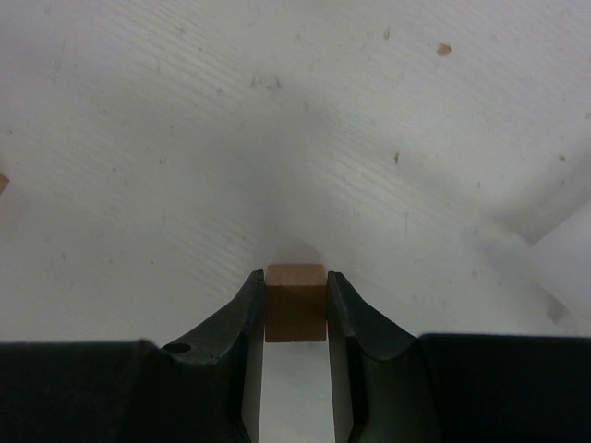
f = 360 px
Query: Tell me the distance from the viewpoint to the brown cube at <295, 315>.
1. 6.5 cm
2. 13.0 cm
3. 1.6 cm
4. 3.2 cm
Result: 2
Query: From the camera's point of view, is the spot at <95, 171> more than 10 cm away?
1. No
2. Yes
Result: 2
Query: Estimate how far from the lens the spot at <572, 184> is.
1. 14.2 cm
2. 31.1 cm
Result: 1
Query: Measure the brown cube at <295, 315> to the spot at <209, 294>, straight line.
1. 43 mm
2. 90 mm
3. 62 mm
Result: 1
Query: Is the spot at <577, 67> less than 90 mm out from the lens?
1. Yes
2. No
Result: 2
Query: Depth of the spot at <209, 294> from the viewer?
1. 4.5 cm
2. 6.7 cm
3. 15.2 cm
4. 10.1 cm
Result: 3
